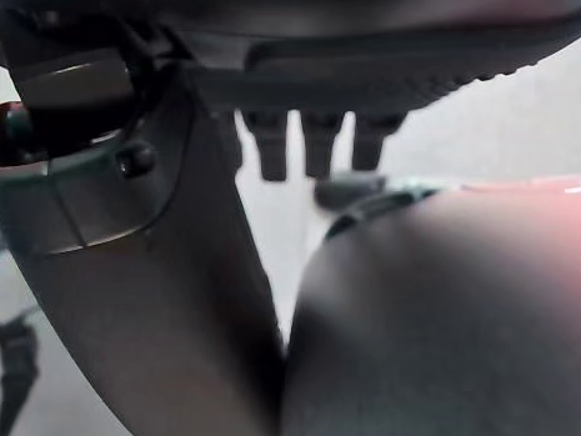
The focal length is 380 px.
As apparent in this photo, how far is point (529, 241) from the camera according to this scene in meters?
0.07

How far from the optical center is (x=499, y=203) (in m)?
0.08

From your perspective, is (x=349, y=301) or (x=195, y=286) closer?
(x=195, y=286)

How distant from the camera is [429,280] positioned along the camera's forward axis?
75mm

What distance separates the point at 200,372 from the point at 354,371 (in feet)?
0.09

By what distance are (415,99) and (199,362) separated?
0.207 feet

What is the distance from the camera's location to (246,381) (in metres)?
0.08

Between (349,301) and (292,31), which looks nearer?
(292,31)

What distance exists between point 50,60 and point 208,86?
2.5 cm

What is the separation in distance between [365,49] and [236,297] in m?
0.04

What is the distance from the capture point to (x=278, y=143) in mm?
144

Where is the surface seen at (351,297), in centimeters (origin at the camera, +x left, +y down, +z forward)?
(-1.3, 1.7, 8.0)

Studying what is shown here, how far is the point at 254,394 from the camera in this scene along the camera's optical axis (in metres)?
0.08

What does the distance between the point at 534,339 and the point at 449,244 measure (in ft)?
0.08

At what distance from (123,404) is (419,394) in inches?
2.12

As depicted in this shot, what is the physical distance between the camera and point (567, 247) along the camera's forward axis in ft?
0.24

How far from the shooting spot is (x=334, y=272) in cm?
8.7

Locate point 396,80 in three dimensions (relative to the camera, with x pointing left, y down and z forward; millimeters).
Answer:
(-16, -21, 59)

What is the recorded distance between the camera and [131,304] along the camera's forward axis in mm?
56

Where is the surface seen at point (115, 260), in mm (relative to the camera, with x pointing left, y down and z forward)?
(24, 6, 51)
